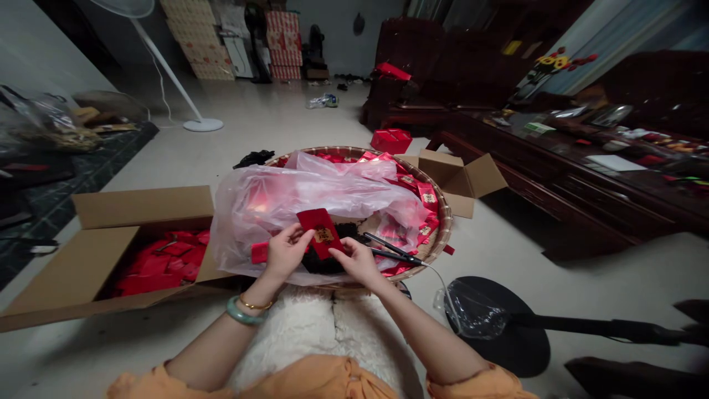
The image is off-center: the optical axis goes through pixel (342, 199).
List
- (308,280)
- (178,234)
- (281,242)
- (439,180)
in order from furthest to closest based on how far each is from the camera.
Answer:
(439,180) → (178,234) → (308,280) → (281,242)

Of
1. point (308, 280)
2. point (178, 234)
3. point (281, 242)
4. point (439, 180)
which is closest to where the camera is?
point (281, 242)

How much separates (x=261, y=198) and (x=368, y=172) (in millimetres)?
339

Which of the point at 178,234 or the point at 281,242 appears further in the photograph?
the point at 178,234

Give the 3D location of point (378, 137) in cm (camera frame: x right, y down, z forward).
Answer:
(32.7, -74.8, 157.3)

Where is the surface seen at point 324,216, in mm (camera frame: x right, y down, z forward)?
(-32, 40, 306)

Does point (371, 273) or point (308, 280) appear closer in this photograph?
point (371, 273)

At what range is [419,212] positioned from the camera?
462 mm

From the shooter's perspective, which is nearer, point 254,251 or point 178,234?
point 254,251

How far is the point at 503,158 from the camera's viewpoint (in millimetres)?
1137

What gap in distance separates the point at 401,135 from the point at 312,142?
89.5 cm

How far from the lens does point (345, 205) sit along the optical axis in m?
0.40

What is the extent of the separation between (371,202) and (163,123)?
234.9 centimetres

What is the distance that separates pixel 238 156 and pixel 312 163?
4.378ft

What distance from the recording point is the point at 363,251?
32.3 centimetres

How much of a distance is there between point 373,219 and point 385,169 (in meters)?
0.21

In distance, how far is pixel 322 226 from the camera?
32.1 cm

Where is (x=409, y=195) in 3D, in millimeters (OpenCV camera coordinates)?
(178, -12, 460)

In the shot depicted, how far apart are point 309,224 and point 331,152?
546 millimetres

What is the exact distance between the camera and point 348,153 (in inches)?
29.50

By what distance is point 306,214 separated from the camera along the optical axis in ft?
1.00

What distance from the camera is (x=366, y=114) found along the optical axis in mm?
2016

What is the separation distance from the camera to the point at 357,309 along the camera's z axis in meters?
0.40
